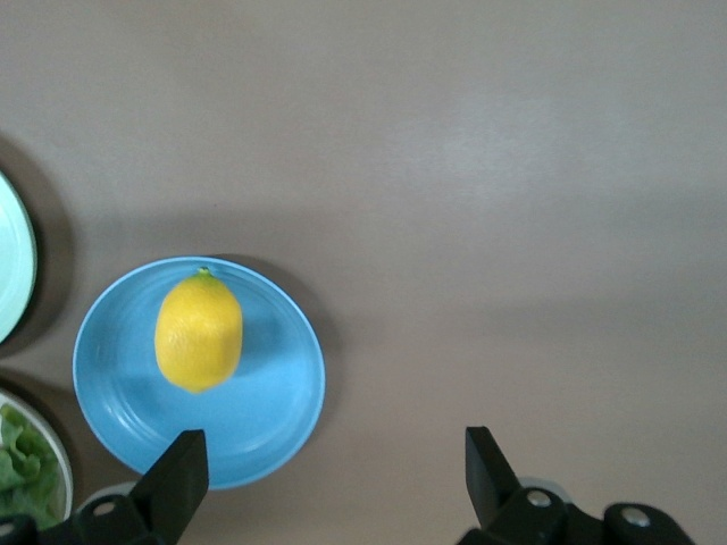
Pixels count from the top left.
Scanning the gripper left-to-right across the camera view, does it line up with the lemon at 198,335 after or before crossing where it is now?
before

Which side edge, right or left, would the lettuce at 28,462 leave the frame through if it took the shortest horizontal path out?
left

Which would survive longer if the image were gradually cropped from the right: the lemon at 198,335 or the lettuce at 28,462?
the lettuce

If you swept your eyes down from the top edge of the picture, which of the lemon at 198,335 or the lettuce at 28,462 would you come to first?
the lemon

